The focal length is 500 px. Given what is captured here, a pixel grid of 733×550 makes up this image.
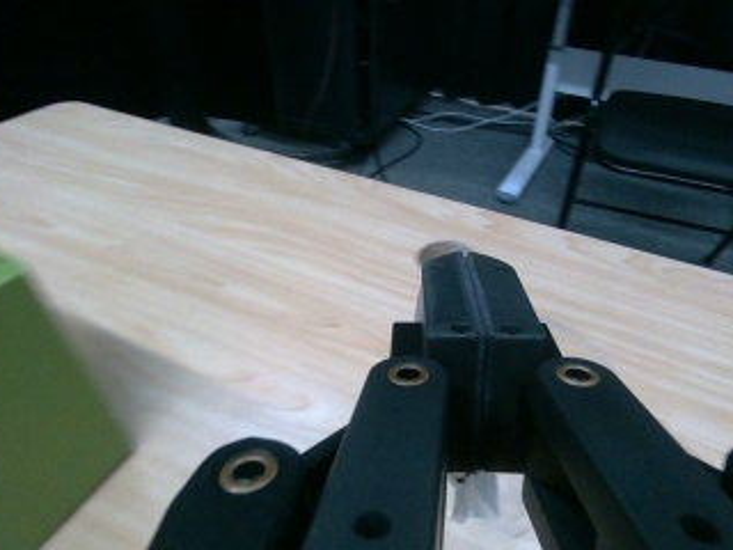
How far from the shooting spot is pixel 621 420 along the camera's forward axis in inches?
2.33

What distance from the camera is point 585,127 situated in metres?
0.98

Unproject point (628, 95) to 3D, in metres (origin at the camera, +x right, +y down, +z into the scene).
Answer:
(0.603, -0.415, 1.088)

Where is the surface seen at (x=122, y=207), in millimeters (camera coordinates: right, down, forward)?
(-217, -61, 468)

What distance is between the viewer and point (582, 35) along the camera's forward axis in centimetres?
163.4

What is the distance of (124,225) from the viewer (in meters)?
0.45

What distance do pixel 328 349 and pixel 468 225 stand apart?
0.18 meters

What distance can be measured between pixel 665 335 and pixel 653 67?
1330mm

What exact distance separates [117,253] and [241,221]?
9.9cm

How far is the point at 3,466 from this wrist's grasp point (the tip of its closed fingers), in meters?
0.21

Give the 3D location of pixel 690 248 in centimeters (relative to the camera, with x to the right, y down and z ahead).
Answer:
(90.0, -7.3, 129.9)

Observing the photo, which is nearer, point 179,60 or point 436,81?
point 179,60

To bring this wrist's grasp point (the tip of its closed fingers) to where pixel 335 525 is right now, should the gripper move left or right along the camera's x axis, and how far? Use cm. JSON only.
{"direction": "left", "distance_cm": 2.2}

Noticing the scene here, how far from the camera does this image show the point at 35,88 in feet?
3.85

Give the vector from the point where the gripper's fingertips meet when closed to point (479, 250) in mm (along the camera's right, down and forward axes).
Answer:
(74, -26, 294)

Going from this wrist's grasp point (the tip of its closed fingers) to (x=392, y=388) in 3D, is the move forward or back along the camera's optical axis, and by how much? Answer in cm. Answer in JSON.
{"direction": "back", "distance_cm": 4.2}

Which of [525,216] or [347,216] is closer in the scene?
[347,216]

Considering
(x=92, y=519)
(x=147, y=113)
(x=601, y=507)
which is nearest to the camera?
(x=601, y=507)

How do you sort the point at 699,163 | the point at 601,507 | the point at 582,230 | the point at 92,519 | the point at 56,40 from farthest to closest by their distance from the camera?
the point at 582,230, the point at 56,40, the point at 699,163, the point at 92,519, the point at 601,507

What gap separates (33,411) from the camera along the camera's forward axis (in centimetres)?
21.7

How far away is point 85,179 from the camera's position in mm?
507

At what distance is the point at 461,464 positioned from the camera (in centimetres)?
8.4

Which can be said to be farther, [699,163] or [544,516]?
[699,163]

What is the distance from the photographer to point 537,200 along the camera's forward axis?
151.4 cm

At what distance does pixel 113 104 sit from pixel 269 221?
1153 millimetres

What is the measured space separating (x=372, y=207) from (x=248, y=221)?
11.0 centimetres
